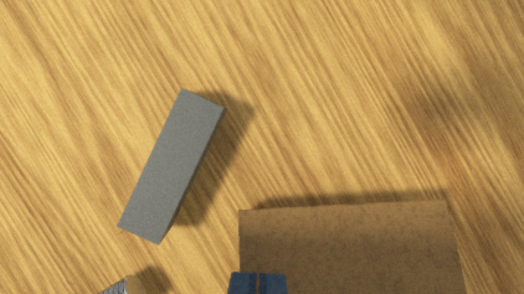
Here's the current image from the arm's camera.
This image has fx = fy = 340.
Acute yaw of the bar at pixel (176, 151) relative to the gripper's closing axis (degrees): 67°
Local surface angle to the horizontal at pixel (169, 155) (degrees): 0°
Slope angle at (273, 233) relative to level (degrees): 21°
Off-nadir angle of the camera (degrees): 6°
